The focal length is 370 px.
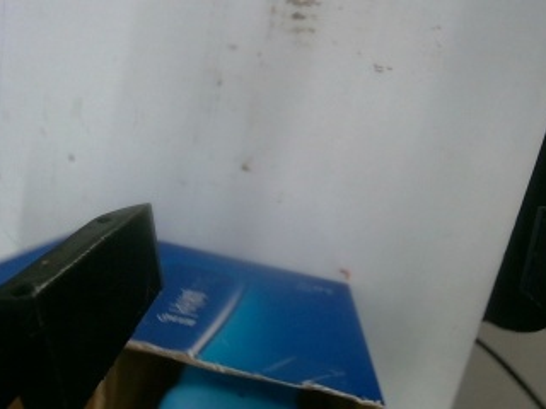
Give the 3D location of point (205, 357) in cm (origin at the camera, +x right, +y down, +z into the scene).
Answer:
(-3.5, 8.0, 19.6)

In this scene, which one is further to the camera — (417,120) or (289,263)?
(289,263)

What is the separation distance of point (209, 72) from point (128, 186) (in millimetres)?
125

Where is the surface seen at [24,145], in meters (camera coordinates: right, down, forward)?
(-0.220, -0.052, 0.344)

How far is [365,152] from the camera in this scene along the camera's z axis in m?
0.32

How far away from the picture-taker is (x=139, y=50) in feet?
1.05

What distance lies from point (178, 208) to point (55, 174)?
114 mm

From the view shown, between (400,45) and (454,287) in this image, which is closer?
(400,45)

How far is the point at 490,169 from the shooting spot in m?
0.32

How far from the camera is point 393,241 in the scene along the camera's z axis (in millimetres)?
336

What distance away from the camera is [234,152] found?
33.1 centimetres

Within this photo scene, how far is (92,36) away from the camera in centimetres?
32.2

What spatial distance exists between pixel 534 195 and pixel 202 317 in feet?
1.02

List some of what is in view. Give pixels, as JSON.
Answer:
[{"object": "bottle", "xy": [205, 397]}]

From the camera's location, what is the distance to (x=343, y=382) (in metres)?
0.20

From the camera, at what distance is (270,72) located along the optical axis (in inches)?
12.46

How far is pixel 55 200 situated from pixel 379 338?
33.1 cm
